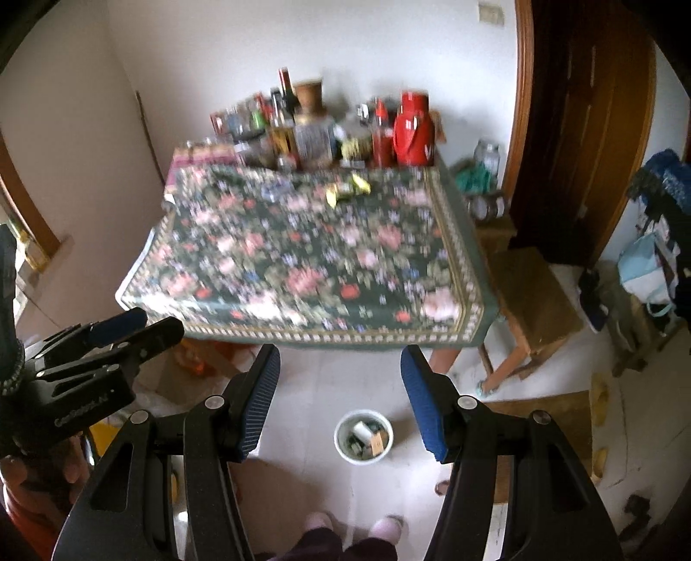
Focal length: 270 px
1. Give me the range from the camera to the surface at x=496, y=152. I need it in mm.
747 mm
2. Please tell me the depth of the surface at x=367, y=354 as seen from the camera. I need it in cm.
109 cm
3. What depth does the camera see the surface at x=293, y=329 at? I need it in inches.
17 in
